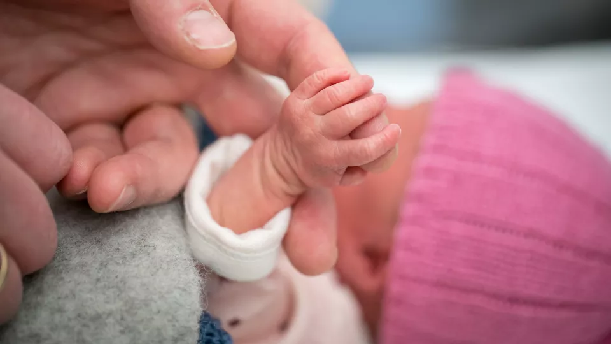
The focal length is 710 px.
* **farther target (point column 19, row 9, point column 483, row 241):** point column 483, row 241
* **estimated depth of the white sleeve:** 21.1 centimeters
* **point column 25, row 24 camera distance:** 22.8 centimeters
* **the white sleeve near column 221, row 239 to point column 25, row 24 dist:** 9.5 centimeters
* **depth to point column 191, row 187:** 22.1 centimeters
